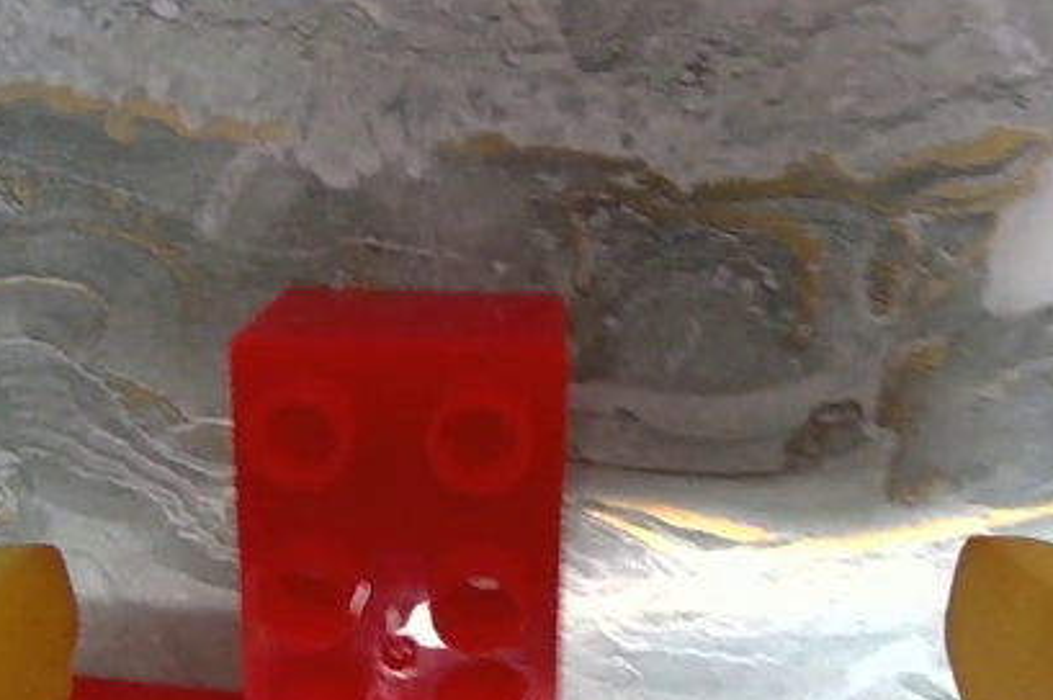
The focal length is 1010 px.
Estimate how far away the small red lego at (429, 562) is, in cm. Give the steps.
True size ~ 3.1 cm
Edges: (240, 562), (557, 562)
Size in the image = 557 - 240 = 317 px
Depth = focal length * true size / size in the image = 1010 * 3.1 / 317 = 9.9 cm
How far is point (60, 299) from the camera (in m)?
0.114
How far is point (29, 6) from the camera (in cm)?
10.8
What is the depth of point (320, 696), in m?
0.099
